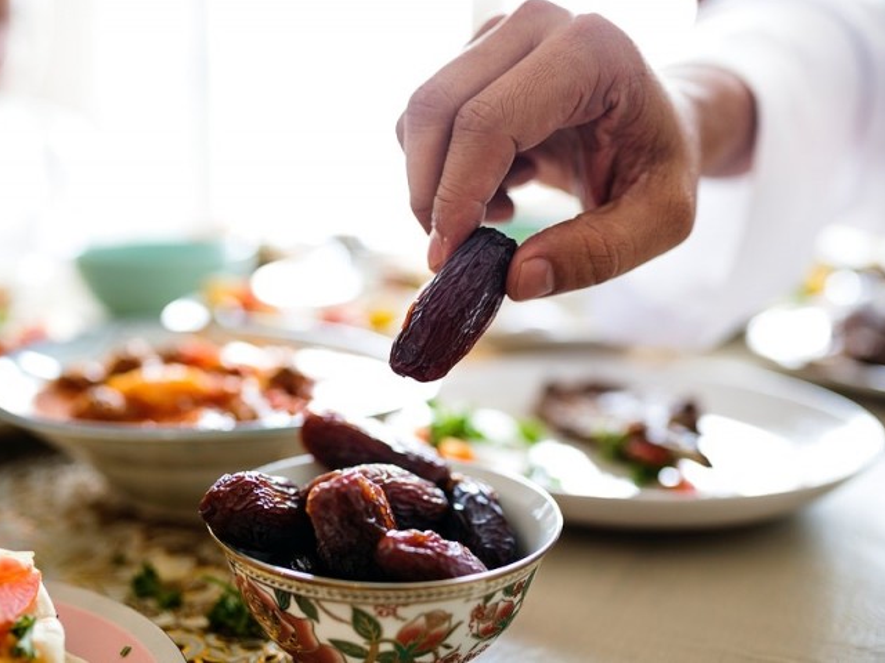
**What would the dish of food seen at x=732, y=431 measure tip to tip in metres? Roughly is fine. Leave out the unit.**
0.25

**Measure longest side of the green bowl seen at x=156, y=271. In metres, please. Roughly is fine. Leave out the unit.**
0.13

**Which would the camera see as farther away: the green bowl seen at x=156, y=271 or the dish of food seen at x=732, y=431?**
green bowl

